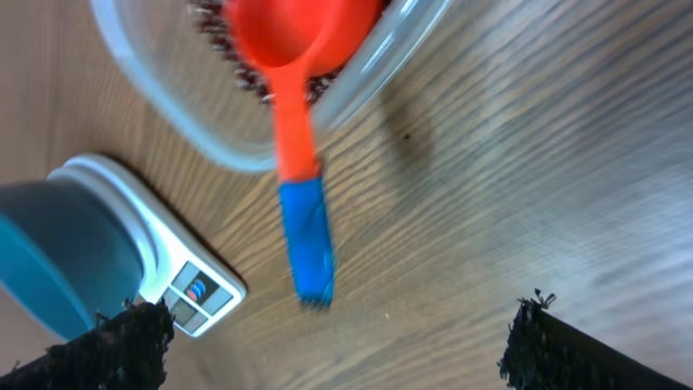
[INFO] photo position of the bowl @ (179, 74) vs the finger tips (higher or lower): higher
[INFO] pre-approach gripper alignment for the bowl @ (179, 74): left: 12 centimeters / up: 4 centimeters
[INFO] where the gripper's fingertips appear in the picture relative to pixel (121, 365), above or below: above
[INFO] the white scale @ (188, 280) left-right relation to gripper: left
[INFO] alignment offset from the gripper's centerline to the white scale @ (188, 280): left: 15 centimeters / down: 15 centimeters
